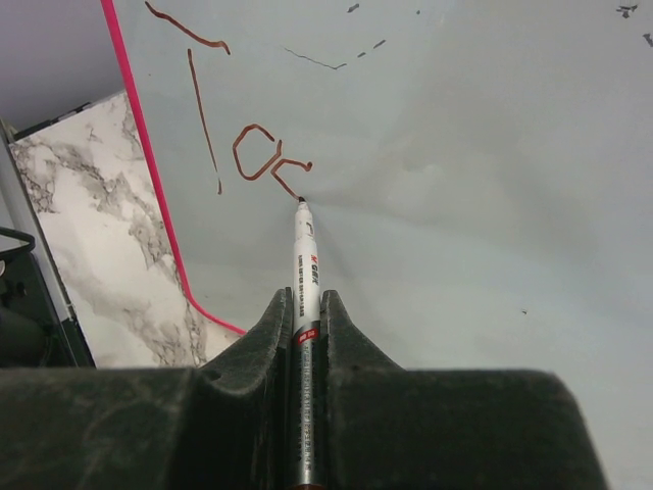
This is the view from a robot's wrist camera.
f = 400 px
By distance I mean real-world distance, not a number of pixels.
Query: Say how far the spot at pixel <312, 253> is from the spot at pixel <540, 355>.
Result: 12.7 centimeters
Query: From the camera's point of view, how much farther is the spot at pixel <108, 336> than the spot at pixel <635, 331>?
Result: 17.1 centimeters
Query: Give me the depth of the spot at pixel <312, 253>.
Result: 15.7 centimeters
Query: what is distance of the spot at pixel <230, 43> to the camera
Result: 15.3 centimeters
